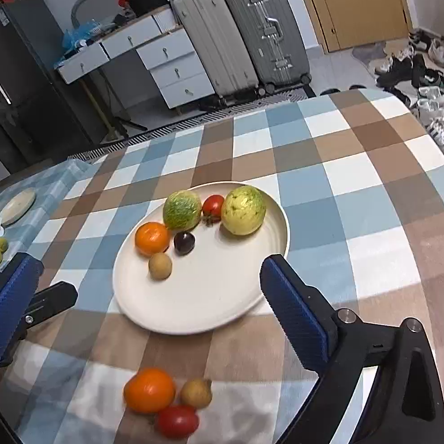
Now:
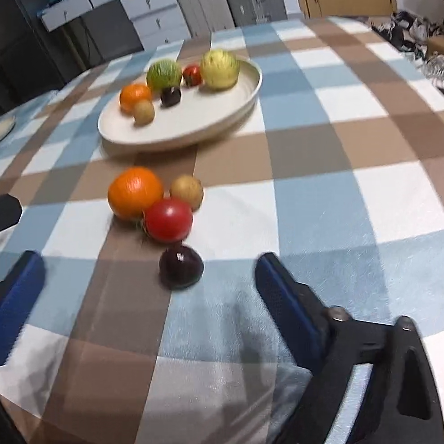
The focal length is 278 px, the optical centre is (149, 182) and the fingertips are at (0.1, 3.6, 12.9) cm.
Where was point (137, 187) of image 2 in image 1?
[150, 393]
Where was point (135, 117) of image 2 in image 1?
[151, 270]
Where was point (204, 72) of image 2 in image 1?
[225, 217]
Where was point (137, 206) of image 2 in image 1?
[149, 408]
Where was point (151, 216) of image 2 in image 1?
[162, 421]
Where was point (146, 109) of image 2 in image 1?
[162, 266]
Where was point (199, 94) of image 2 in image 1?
[220, 238]
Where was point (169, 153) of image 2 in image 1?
[184, 337]
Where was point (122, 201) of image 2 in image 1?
[135, 404]
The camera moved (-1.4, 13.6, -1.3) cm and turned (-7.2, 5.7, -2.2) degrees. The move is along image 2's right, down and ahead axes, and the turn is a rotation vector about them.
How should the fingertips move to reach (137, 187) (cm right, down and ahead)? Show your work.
Match in image 1: (150, 393)
Lens distortion: too large to triangulate
Depth ≈ 19.5 cm
Right of the camera = (x - centre x) × depth / focal length = (137 - 149) × 19.5 / 278 = -0.8 cm
Down from the camera = (y - centre y) × depth / focal length = (187 - 182) × 19.5 / 278 = 0.4 cm
Offset = (right, down, depth) - fingertips = (-0.8, 0.4, 19.5) - (0.1, 3.6, 12.9) = (-0.9, -3.2, 6.6) cm
If I closed now, would that point be between the fingertips? no
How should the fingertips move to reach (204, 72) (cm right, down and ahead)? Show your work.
Match in image 1: (225, 217)
Lens distortion: too large to triangulate
Depth ≈ 30.4 cm
Right of the camera ≈ 6.4 cm
Down from the camera ≈ -13.0 cm
Offset = (right, down, depth) - fingertips = (6.4, -13.0, 30.4) - (0.1, 3.6, 12.9) = (6.3, -16.6, 17.5) cm
If I closed now, would that point be between the fingertips? no
